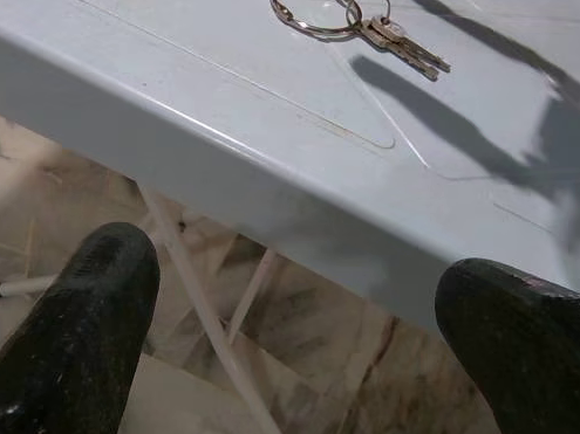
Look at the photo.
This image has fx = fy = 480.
[request] distance from camera to the spot at (53, 249)? Answer in a sentence.
[reply] The distance from the camera to the spot at (53, 249) is 887 mm.
[request] Figure out whether the spot at (406, 410) or the spot at (60, 114) is nearer the camera. Answer in a sentence.
[reply] Out of the spot at (60, 114) and the spot at (406, 410), closest to the camera is the spot at (60, 114).
[request] Check which of the spot at (251, 330) and the spot at (408, 227) is farther from the camera. Answer in a sentence.
[reply] As for the spot at (251, 330) and the spot at (408, 227), the farther away is the spot at (251, 330).
[request] distance from camera to the spot at (566, 433)? Answer in a sentence.
[reply] The estimated depth of the spot at (566, 433) from the camera is 66 mm.
[request] How far back from the lens is the spot at (226, 108)? Answer in a sentence.
[reply] From the viewpoint of this photo, the spot at (226, 108) is 173 mm away.
[request] Please compute the straight-line distance between the spot at (226, 108) and the spot at (251, 330). Answer in a sentence.
[reply] As the crow flies, the spot at (226, 108) to the spot at (251, 330) is 776 mm.
